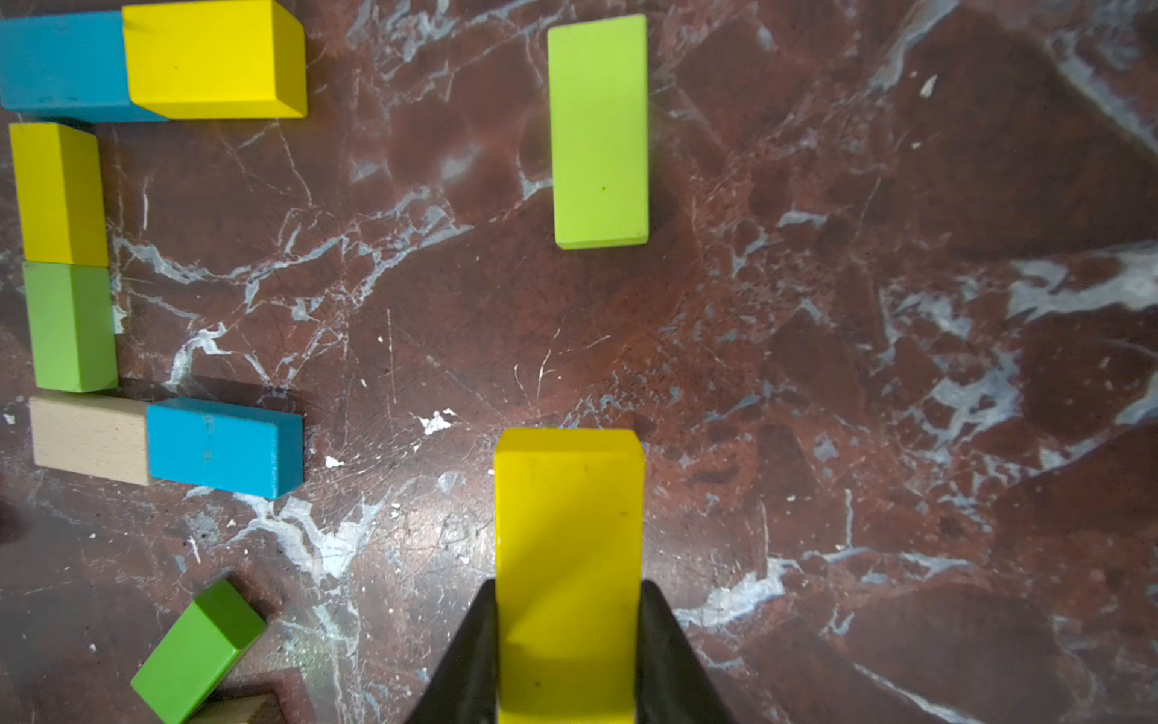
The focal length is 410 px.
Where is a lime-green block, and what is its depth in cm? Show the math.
Position in the image: (597, 53)
Endpoints: (551, 133), (646, 131)
Size in the image = sqrt((646 - 551)**2 + (133 - 131)**2) = 95 px
Real size ~ 2.9 cm
Depth = focal length * real size / size in the image = 410 * 2.9 / 95 = 12.5 cm
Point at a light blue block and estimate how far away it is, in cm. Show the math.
Position in the image: (219, 446)
Endpoints: (148, 435), (302, 459)
Size in the image = sqrt((302 - 148)**2 + (459 - 435)**2) = 156 px
Real size ~ 6.3 cm
Depth = focal length * real size / size in the image = 410 * 6.3 / 156 = 16.6 cm
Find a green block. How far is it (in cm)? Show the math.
Position in the image: (219, 627)
Endpoints: (170, 630), (224, 676)
Size in the image = sqrt((224 - 170)**2 + (676 - 630)**2) = 71 px
Real size ~ 3.1 cm
Depth = focal length * real size / size in the image = 410 * 3.1 / 71 = 17.9 cm
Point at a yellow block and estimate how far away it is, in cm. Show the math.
Position in the image: (569, 476)
Endpoints: (496, 576), (640, 576)
Size in the image = 640 - 496 = 144 px
Real size ~ 2.9 cm
Depth = focal length * real size / size in the image = 410 * 2.9 / 144 = 8.3 cm
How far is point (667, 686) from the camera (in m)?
0.07
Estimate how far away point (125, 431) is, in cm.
16.9
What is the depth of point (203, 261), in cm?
16.9
